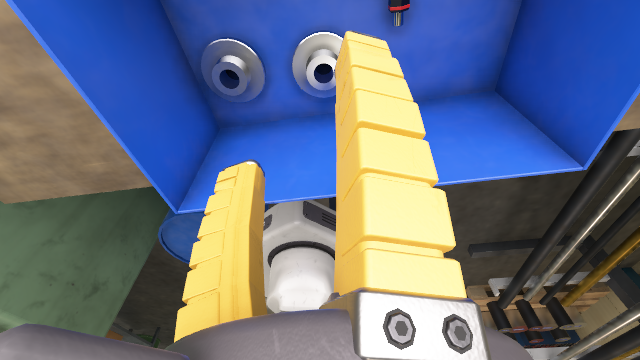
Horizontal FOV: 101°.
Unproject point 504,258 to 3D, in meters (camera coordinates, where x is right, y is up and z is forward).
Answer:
(1.606, -0.683, 2.304)

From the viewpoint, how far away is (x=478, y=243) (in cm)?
214.9

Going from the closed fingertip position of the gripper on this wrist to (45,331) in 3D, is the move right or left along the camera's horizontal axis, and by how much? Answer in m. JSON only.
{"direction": "left", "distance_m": 0.033}

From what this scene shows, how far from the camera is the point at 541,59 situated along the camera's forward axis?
10.75 inches

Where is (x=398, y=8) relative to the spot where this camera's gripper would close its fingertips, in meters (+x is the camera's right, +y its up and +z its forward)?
(0.079, 0.167, 0.138)

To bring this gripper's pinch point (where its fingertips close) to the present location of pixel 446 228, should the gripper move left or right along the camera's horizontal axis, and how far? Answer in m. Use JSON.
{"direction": "right", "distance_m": 0.018}

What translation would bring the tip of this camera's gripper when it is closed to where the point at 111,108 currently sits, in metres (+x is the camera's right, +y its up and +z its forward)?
(-0.170, 0.043, 0.070)

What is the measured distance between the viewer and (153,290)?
2680mm

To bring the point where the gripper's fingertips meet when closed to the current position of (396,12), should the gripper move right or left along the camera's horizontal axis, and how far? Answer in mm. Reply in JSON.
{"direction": "right", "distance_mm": 78}

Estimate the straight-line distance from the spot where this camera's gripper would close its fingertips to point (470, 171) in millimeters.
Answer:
183

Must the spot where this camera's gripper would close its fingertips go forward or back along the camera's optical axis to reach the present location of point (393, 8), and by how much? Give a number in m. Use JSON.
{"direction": "forward", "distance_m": 0.140}

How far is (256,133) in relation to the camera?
0.371 metres

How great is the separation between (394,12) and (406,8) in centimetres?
1.3

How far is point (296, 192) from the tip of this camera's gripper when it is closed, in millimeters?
136

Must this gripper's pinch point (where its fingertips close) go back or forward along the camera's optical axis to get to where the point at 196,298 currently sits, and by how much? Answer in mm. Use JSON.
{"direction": "back", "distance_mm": 51}

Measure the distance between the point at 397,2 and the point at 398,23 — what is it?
0.83 inches

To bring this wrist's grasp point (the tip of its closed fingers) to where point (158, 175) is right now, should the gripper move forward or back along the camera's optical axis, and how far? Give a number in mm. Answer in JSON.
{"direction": "forward", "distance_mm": 115}

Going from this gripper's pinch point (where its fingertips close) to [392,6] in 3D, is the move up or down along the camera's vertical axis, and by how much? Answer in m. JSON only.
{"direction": "up", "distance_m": 0.170}

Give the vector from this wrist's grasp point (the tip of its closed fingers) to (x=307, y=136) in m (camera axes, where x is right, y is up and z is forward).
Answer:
(-0.020, 0.043, 0.205)

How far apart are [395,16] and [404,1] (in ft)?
0.053
